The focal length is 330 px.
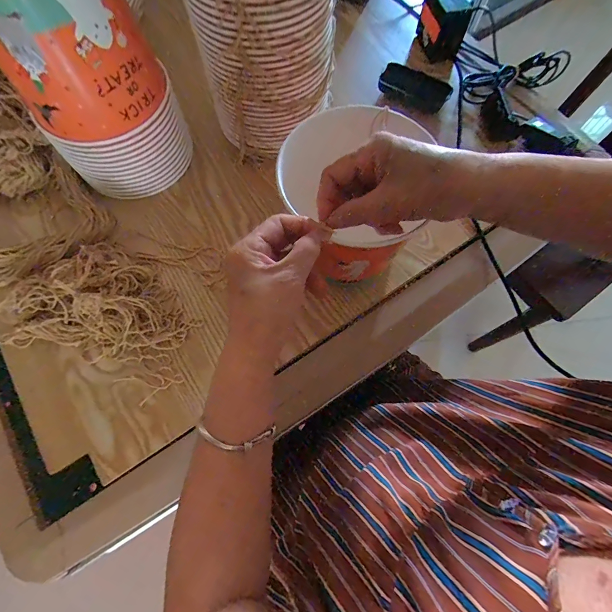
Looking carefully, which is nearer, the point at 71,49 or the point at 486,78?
the point at 71,49

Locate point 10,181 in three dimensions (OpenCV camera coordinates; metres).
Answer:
(-0.392, -0.164, 0.443)

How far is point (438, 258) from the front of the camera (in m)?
0.443

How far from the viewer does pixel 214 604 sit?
0.232 meters

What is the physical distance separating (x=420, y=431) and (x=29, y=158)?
1.948 ft

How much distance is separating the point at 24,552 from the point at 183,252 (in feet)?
1.151

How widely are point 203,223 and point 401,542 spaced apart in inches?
16.16

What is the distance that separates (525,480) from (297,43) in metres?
0.446

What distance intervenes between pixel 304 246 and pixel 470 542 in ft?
0.738

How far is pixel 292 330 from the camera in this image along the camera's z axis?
399 mm

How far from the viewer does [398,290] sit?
17.27 inches

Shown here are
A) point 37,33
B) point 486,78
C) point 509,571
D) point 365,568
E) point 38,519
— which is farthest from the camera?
point 486,78

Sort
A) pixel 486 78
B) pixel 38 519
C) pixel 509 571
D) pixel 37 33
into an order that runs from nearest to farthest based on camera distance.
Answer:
pixel 509 571
pixel 37 33
pixel 38 519
pixel 486 78

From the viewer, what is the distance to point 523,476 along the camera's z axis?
0.238 meters

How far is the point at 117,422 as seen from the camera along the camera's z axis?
0.370 m

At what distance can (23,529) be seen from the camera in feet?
1.092

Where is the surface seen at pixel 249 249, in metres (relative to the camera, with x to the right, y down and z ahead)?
(-0.045, -0.044, 0.265)

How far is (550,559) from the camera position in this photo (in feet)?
0.557

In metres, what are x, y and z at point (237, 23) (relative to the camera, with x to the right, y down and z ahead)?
(-0.067, -0.275, 0.325)

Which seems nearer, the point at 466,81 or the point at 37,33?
the point at 37,33

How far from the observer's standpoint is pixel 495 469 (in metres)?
0.262

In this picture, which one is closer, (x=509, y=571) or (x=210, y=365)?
(x=509, y=571)

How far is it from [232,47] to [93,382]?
0.397 m
